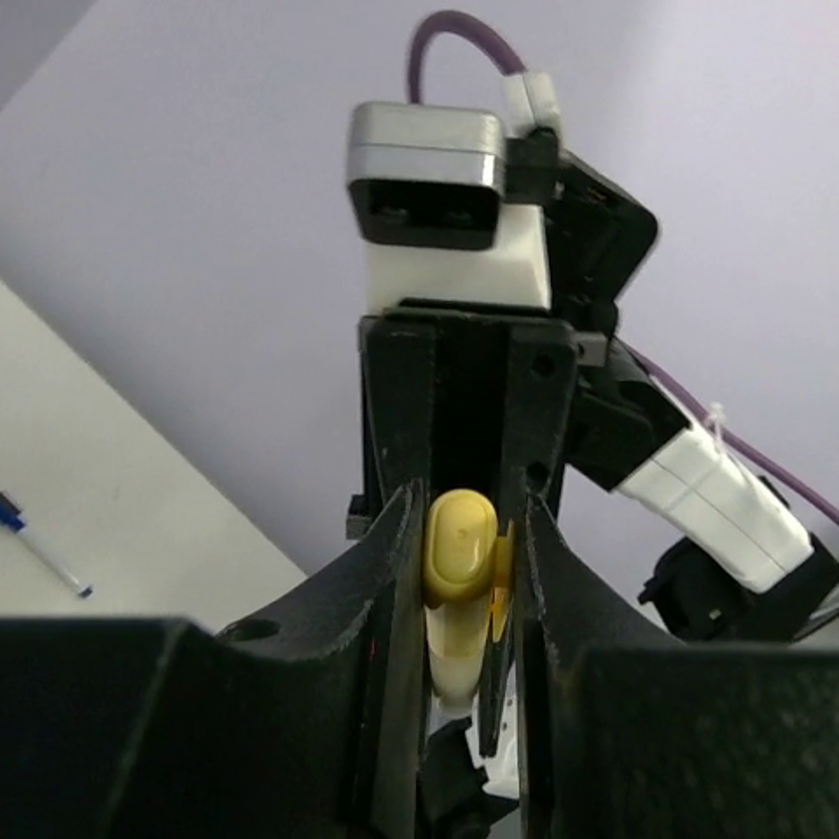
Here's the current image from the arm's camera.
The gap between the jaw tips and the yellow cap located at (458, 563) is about 49 mm.
